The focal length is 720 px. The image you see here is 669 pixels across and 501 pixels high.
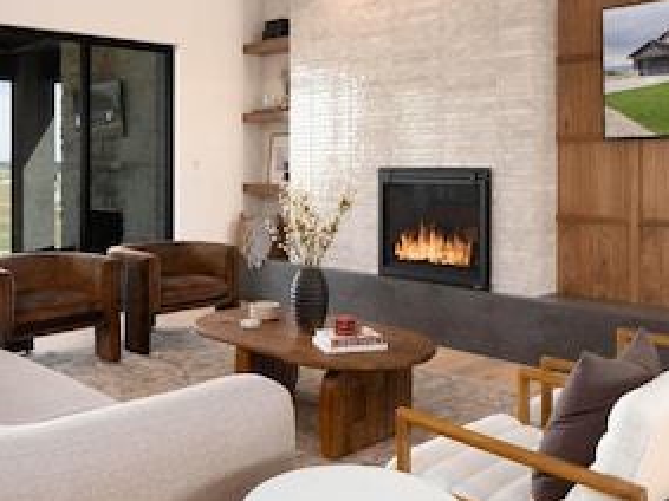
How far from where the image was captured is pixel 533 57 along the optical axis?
489 cm

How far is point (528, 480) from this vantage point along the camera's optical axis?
2.30m

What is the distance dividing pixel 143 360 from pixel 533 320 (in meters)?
2.56

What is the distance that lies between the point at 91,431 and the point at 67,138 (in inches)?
188

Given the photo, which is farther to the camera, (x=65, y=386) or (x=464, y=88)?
(x=464, y=88)

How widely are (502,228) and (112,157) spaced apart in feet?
10.9

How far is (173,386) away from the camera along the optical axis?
4259 mm

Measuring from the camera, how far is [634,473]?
1.85 meters

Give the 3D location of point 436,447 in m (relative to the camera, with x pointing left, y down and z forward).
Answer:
(-0.31, 0.62, 2.45)

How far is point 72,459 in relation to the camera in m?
1.57

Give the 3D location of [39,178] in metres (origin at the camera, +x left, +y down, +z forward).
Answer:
(2.44, -0.60, 5.72)

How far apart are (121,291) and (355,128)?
234cm

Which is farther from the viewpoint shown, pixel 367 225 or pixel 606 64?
pixel 367 225

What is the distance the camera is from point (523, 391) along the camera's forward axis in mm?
2943

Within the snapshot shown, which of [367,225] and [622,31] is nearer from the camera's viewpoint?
[622,31]

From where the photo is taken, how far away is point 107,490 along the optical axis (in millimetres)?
1623

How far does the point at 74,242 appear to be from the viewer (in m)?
5.99

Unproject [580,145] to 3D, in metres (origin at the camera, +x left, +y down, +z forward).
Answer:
(-1.63, -0.73, 5.03)

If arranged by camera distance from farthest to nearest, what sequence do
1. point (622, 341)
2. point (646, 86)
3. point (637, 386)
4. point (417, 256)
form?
point (417, 256) > point (646, 86) > point (622, 341) > point (637, 386)

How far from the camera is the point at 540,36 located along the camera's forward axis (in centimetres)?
489

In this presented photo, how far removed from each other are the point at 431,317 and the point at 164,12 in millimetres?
3467

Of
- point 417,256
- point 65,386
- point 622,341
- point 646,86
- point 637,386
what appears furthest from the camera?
point 417,256

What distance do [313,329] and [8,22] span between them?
3455 millimetres
